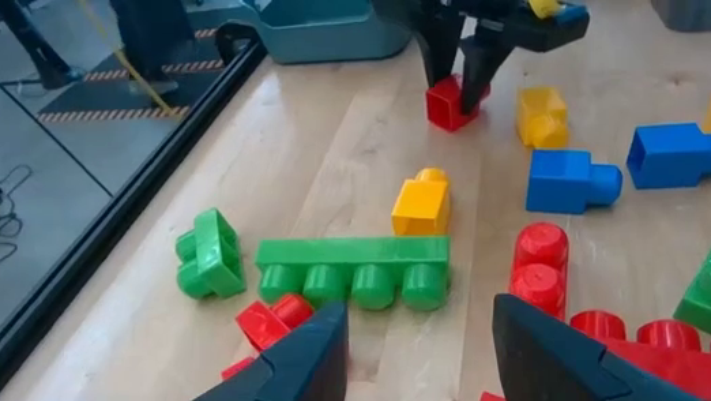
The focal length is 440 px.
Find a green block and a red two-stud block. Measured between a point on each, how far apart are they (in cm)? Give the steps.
Green block: at (322, 268), depth ≈ 27.8 cm
Red two-stud block: at (446, 116), depth ≈ 38.8 cm
Gap in the image plane ≈ 16.1 cm
Depth gap = 38.8 - 27.8 = 11.0 cm
Straight-line distance = sqrt(gap in the image plane^2 + depth gap^2) = sqrt(16.1^2 + 11.0^2) = 19.5 cm
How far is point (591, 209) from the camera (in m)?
0.305
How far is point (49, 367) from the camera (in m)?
0.300
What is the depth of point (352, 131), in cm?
42.7
